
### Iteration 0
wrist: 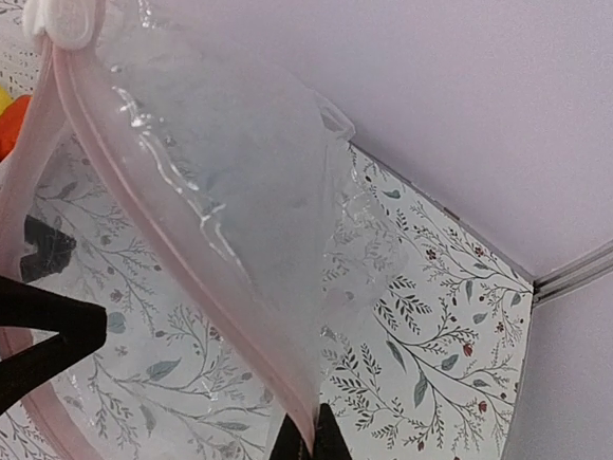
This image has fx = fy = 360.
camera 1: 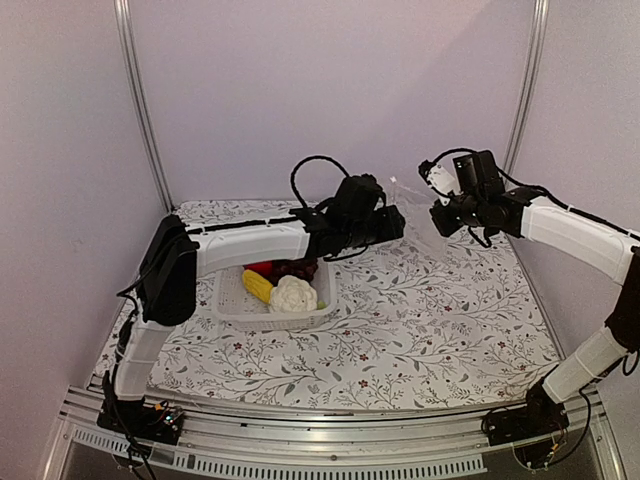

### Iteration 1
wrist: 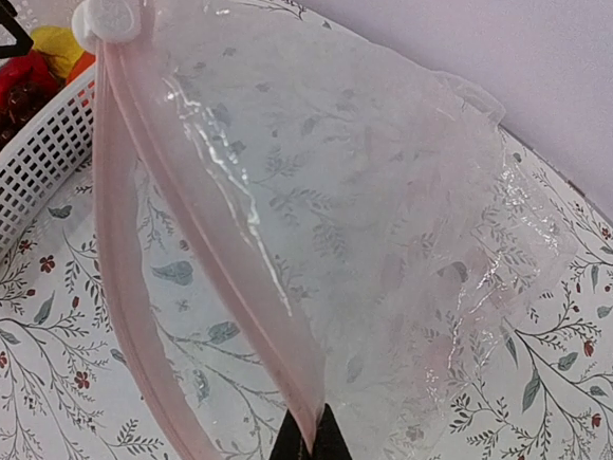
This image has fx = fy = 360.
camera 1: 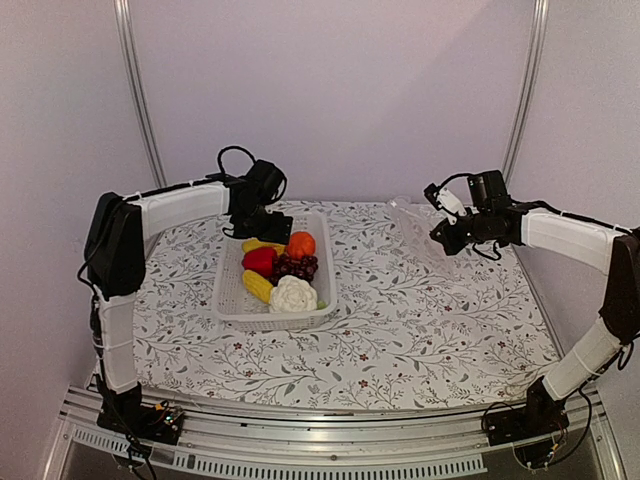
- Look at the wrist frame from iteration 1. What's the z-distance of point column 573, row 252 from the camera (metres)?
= 0.306
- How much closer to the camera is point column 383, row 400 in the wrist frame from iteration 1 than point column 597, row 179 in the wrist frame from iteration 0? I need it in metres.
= 0.107
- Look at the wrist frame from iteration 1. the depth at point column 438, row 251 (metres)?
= 0.291
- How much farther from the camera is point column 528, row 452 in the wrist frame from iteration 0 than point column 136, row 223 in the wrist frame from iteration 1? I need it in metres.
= 0.069
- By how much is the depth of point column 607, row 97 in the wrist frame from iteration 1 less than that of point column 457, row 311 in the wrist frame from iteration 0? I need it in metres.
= 0.143
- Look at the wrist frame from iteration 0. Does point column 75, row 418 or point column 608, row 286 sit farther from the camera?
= point column 608, row 286
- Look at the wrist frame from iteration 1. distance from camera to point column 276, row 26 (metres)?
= 0.397
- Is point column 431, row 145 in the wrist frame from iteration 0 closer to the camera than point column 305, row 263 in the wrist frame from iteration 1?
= nope
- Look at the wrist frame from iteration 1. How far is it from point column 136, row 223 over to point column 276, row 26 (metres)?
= 0.293
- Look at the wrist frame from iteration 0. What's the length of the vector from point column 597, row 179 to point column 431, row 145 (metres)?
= 0.227
